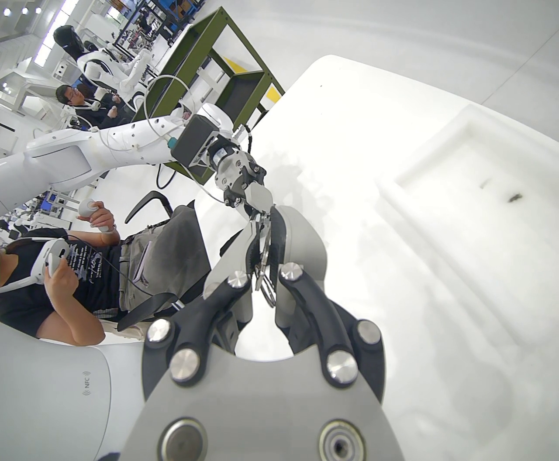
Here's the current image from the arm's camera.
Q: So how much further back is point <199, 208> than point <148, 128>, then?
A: ~30 centimetres
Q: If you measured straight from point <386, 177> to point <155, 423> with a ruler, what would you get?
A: ~35 centimetres
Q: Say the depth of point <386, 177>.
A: ~31 centimetres
